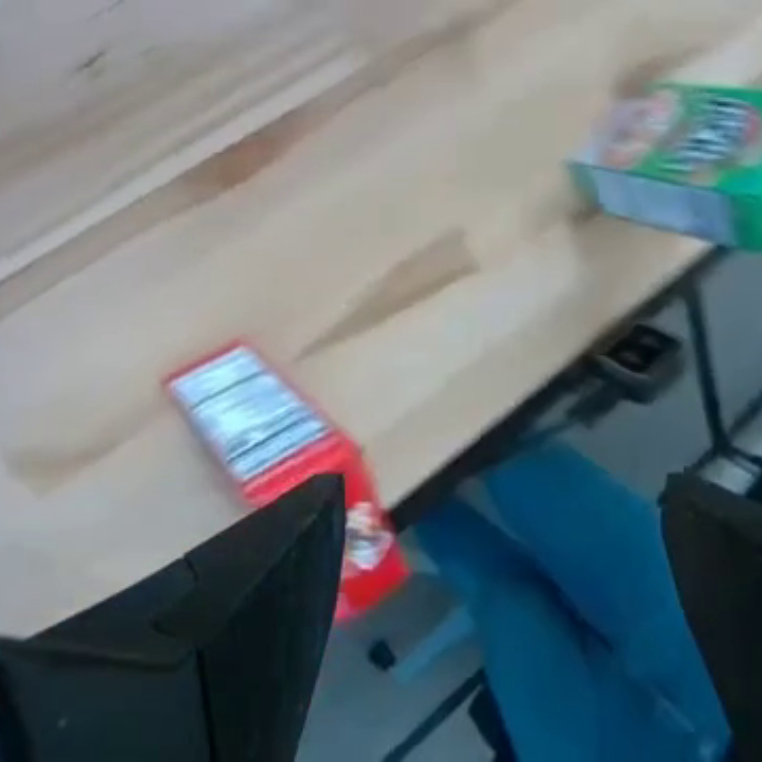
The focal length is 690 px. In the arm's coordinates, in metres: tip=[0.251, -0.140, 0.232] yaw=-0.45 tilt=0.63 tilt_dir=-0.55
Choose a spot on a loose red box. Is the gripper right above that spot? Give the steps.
Loose red box: at (278, 443)
Spot straight below the gripper: (138, 250)
Offset right in the image: about 0.018 m
Offset up in the image: about -0.057 m
Image right, in the arm's axes = (cos(yaw), sin(yaw)) = (cos(-0.45), sin(-0.45)) = (0.900, -0.435)
Image up, in the arm's axes = (-sin(yaw), cos(yaw)) = (0.435, 0.900)
Move = offset right * image right + offset up * image up = 0.018 * (0.900, -0.435) + (-0.057) * (0.435, 0.900) = (-0.009, -0.059) m
Target = tip + move = (0.251, -0.140) + (-0.009, -0.059) = (0.242, -0.199) m
Length of the move = sqrt((-0.009)^2 + (-0.059)^2) = 0.060 m
Lined up (within 0.02 m)? 0.060 >= 0.02, so no
